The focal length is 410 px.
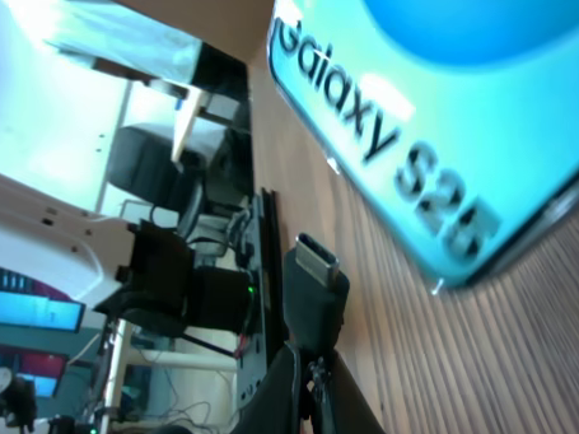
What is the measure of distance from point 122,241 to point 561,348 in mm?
317

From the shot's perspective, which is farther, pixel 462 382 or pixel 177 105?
pixel 177 105

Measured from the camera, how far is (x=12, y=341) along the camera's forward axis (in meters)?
2.780

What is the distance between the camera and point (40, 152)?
8.794 ft

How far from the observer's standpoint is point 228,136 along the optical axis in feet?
8.159

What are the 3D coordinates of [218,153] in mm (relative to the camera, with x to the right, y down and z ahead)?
(-441, -398, 2610)

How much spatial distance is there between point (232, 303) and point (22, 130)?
278.7 centimetres

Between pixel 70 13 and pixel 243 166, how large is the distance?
50.87 inches

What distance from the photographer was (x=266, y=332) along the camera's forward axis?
0.380 m

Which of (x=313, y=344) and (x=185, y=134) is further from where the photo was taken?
(x=185, y=134)

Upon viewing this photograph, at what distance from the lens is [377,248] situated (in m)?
0.302

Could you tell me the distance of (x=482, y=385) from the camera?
0.200 metres

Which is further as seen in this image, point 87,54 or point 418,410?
point 87,54

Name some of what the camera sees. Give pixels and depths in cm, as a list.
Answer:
- charger (317,290): 8.3 cm

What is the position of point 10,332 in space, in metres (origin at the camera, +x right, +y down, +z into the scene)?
(-1.827, 0.762, 2.791)

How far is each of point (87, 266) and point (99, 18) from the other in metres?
1.195

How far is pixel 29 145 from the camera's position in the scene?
265.5 centimetres

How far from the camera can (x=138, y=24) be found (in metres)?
1.260
